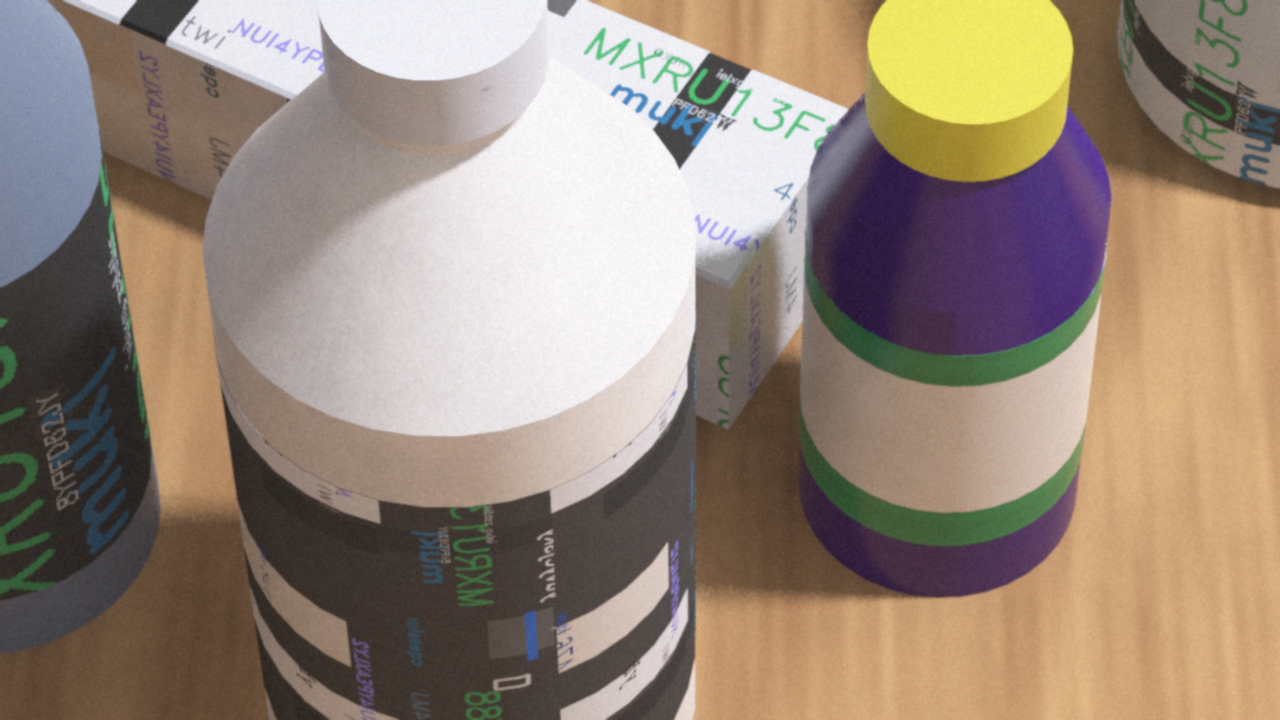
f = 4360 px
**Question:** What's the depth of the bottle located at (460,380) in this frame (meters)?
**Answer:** roughly 0.59 m

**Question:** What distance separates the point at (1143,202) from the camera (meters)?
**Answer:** roughly 0.76 m

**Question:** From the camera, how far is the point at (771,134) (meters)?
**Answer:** roughly 0.72 m

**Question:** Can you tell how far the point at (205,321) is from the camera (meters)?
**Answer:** roughly 0.75 m

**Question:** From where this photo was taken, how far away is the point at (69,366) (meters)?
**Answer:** roughly 0.66 m

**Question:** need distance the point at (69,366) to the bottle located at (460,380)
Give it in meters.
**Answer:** roughly 0.10 m

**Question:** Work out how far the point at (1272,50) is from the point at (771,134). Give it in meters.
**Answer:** roughly 0.09 m

